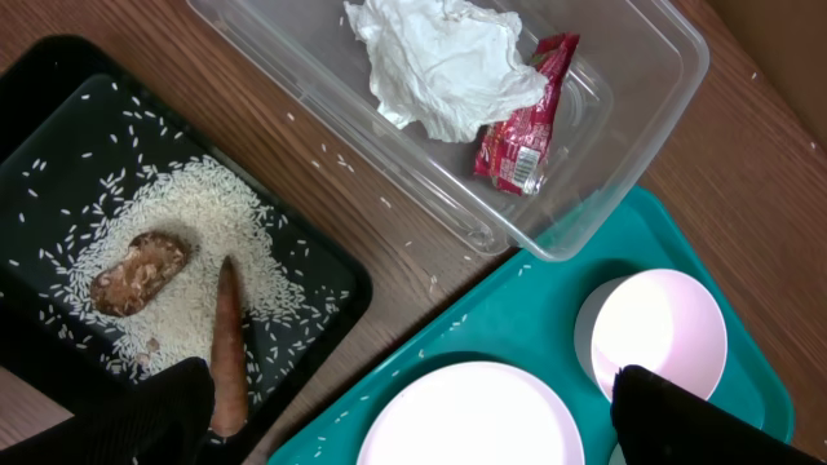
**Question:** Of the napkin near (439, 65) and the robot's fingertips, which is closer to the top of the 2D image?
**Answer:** The napkin near (439, 65).

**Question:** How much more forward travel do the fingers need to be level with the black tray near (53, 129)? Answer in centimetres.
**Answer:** 22.2 cm.

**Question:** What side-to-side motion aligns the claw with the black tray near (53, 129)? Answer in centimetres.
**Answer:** Left: 25.4 cm.

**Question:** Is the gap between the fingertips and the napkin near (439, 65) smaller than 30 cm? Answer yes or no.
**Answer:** Yes.

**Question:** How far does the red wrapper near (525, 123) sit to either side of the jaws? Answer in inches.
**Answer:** Right: 3.4 in.

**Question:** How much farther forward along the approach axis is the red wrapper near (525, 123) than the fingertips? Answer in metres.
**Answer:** 0.265 m.

